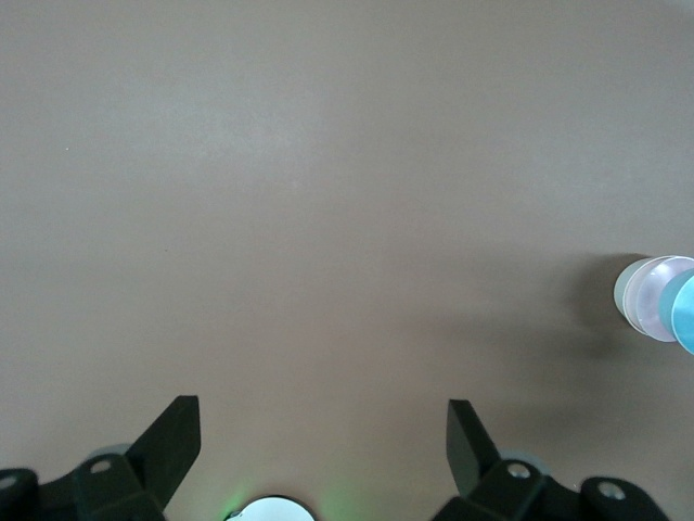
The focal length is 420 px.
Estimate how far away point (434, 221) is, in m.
0.624
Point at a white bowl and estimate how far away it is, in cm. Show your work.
Location: (631, 291)
Edge pixels: (627, 318), (648, 257)
Size in pixels = sqrt((648 - 627)^2 + (318 - 257)^2) = 65 px
Actual size: about 9.3 cm
Depth = focal length * actual size / size in pixels = 420 * 9.3 / 65 = 60.1 cm
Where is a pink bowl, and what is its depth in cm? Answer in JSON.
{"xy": [659, 302], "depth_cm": 53.1}
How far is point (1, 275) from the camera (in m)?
0.664
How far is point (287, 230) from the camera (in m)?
0.635
